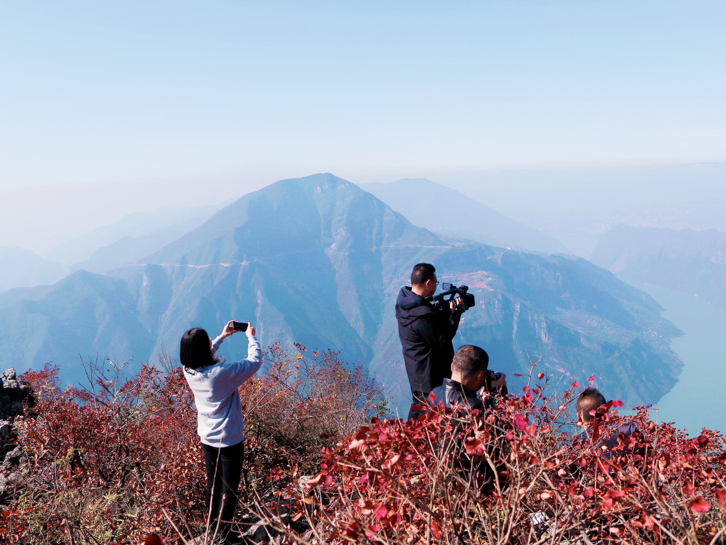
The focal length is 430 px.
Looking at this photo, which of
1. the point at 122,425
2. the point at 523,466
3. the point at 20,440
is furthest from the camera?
the point at 20,440

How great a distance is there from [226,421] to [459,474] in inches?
68.5

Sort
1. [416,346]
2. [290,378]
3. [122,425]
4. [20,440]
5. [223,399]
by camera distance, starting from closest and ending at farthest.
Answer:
[223,399] → [416,346] → [122,425] → [20,440] → [290,378]

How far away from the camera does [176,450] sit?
425cm

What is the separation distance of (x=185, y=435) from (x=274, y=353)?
13.4 feet

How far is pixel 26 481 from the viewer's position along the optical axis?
4079 millimetres

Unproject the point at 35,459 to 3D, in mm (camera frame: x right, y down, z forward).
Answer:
(-3512, 2021, 4592)

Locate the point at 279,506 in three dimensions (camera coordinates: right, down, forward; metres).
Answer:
(-0.73, 2.07, 3.78)

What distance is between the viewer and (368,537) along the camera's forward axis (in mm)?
1798

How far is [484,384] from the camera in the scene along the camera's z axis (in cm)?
282

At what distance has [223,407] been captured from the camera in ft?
10.6

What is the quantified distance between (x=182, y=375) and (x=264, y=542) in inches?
135

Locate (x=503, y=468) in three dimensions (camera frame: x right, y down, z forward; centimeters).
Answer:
(86, 121, 264)

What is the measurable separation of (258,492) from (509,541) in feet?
9.86

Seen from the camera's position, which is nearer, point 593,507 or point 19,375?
point 593,507

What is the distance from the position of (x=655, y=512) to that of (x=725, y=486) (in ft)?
1.10

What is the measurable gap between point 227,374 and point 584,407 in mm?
2534

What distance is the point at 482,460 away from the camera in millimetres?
2486

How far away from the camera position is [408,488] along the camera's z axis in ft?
7.29

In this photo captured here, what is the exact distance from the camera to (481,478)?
261cm

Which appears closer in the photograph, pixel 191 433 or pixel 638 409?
pixel 638 409

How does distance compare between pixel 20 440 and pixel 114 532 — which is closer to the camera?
pixel 114 532

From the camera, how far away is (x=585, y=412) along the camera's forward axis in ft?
9.69
